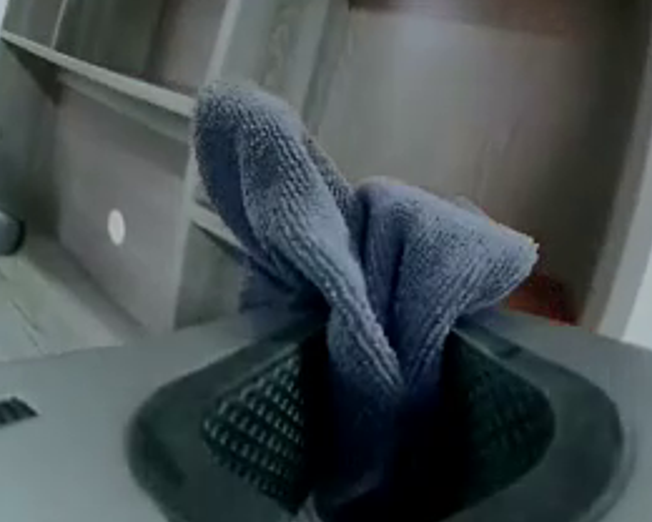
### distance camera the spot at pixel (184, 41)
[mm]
Around 415 millimeters

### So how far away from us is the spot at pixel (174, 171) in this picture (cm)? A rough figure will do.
Around 45 centimeters

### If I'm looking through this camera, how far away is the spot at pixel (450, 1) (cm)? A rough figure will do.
Around 25 centimeters

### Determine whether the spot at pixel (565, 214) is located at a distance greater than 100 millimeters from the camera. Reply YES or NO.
YES

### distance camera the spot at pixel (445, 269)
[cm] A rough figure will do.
Around 9 centimeters

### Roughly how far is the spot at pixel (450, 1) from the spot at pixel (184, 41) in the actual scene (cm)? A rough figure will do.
Around 34 centimeters

